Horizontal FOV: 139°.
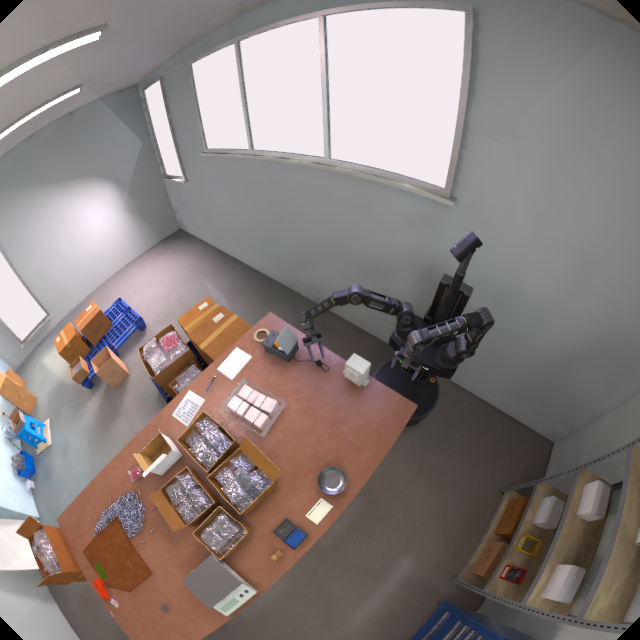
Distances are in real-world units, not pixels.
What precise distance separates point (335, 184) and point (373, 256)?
63.5 centimetres

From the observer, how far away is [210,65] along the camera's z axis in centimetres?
147.0

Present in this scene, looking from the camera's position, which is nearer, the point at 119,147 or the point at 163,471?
the point at 163,471

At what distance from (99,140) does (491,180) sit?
492.1 cm

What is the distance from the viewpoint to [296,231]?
7.918 feet

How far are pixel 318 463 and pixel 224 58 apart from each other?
313.0 cm

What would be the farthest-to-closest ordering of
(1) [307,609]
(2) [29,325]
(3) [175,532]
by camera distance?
1. (2) [29,325]
2. (1) [307,609]
3. (3) [175,532]

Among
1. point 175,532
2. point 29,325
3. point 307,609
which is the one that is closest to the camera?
point 175,532

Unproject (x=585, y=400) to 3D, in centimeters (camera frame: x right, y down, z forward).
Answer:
(211.6, 64.2, 125.4)

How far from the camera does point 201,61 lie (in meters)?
1.47

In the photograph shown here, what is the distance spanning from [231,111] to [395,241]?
6.279 feet

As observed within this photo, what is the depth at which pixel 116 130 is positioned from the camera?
2.46 meters

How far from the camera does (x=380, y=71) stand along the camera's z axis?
0.97 m

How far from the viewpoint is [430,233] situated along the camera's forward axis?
1.54 metres

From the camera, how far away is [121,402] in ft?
7.24

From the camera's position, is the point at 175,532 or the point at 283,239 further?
the point at 283,239

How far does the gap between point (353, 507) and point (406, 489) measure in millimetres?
441

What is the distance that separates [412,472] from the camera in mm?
1785

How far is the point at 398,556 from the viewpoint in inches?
52.86

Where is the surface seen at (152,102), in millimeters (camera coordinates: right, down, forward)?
(-2428, -3153, 2315)

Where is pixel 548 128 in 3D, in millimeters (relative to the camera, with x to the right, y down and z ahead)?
(1069, -896, 651)

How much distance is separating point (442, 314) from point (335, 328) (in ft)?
4.96

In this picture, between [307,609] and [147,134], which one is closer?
[307,609]
